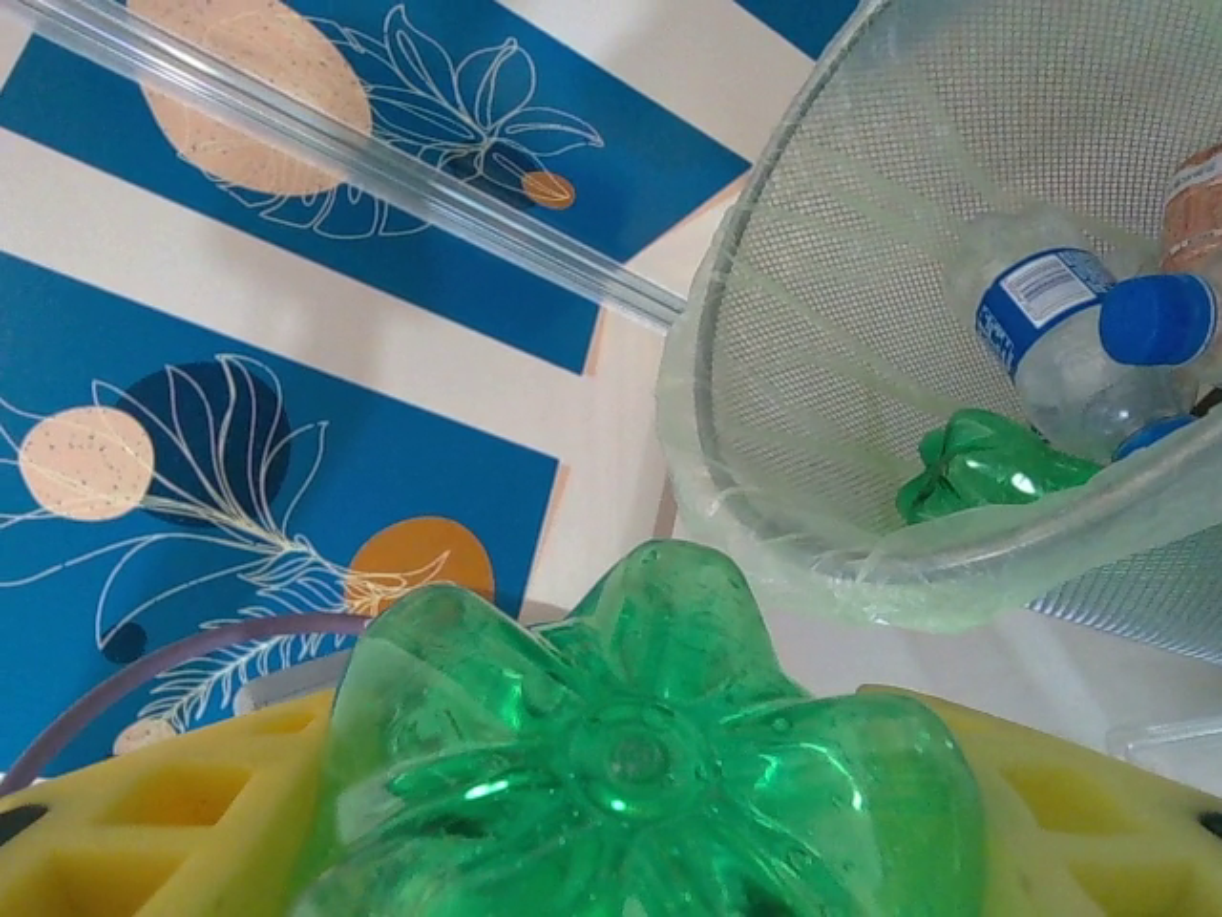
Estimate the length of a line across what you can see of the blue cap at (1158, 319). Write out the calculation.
Actual span: about 2.9 cm
Opposite edges: (1158, 276), (1158, 363)
Apparent span = 363 - 276 = 87 px
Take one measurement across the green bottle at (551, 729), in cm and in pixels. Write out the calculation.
Actual span: about 5.9 cm
Opposite edges: (331, 729), (946, 729)
Apparent span = 946 - 331 = 615 px
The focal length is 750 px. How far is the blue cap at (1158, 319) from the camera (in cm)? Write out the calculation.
Distance = focal length * actual span / apparent span = 750 * 2.9 / 87 = 25.0 cm
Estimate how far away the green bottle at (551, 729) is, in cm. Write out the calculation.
Distance = focal length * actual span / apparent span = 750 * 5.9 / 615 = 7.2 cm
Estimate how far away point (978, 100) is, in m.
0.330
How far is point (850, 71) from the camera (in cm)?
32.6
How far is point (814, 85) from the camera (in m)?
0.334
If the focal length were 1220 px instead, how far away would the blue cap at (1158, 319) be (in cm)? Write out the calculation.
Distance = focal length * actual span / apparent span = 1220 * 2.9 / 87 = 40.7 cm
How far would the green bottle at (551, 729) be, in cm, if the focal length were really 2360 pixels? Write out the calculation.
Distance = focal length * actual span / apparent span = 2360 * 5.9 / 615 = 22.6 cm
